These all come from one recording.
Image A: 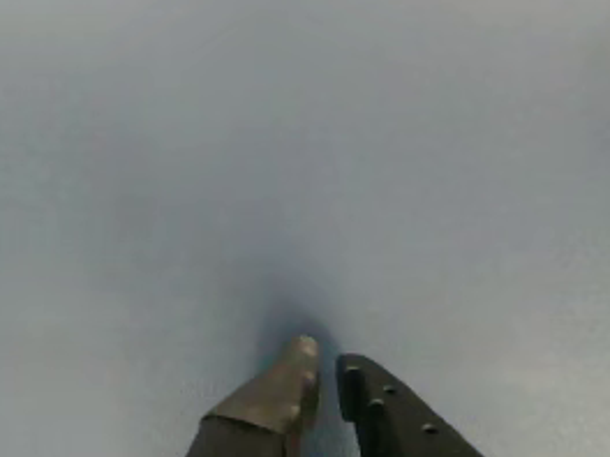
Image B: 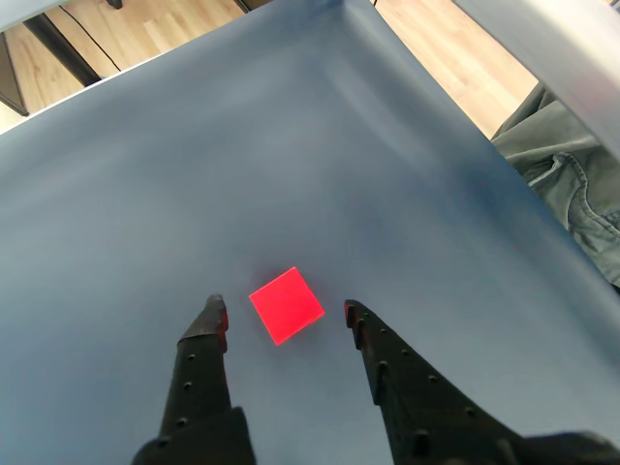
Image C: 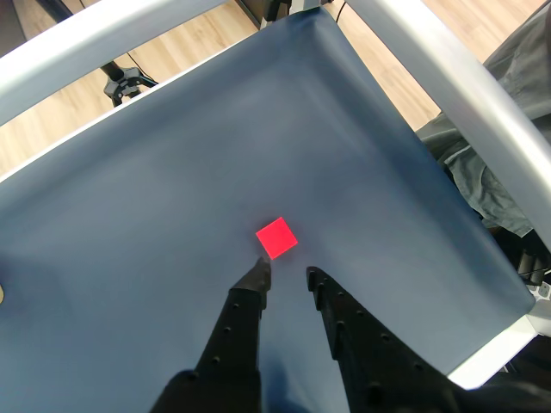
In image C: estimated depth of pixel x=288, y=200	181 millimetres.
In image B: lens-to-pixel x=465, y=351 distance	154 millimetres.
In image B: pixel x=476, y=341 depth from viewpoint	155 millimetres.
